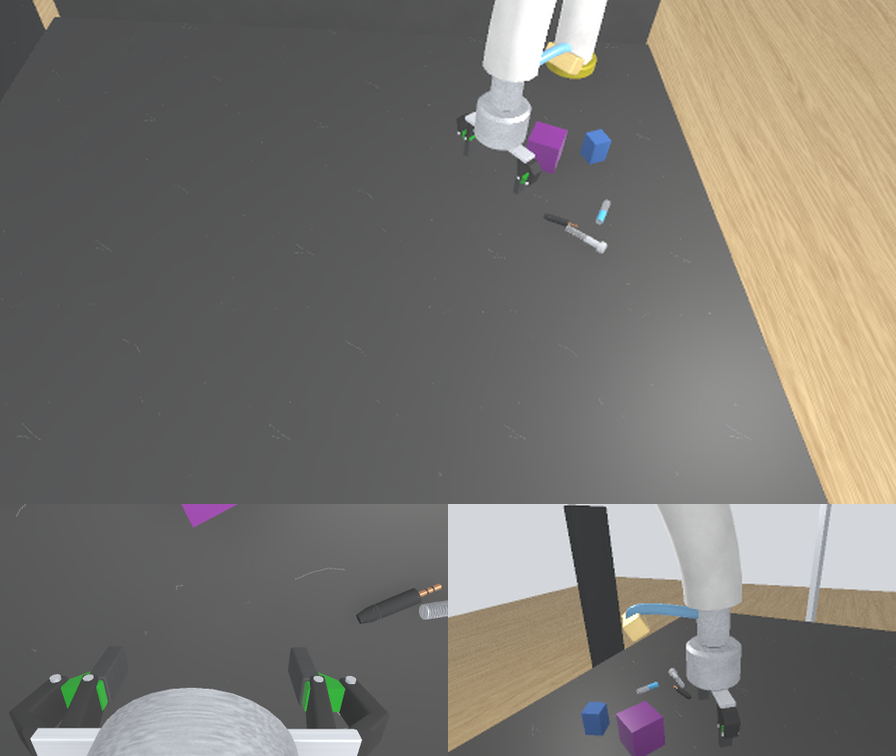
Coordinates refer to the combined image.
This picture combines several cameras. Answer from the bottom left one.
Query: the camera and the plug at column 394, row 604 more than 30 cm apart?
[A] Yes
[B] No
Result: [B]
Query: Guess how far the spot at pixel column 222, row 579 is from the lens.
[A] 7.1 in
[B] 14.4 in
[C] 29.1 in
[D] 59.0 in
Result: [A]
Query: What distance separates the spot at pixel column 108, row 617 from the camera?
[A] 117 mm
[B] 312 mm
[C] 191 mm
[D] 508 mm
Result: [C]
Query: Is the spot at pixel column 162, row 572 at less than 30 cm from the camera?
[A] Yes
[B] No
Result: [A]
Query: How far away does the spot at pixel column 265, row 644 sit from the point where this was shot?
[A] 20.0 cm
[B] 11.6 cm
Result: [A]
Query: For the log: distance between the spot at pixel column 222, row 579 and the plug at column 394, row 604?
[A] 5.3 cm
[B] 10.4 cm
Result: [B]
